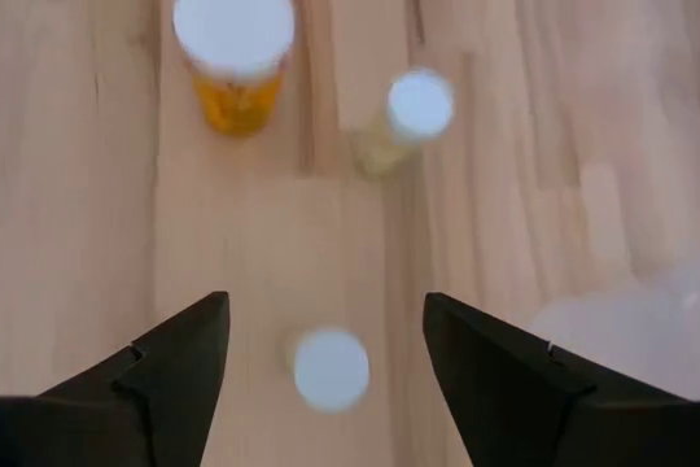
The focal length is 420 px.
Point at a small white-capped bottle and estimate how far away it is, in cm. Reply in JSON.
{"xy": [332, 370], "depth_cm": 14.2}
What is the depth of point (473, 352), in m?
0.083
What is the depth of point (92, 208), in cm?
20.2
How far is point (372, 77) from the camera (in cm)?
23.2
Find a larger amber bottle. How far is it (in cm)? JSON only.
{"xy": [231, 59], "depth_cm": 15.2}
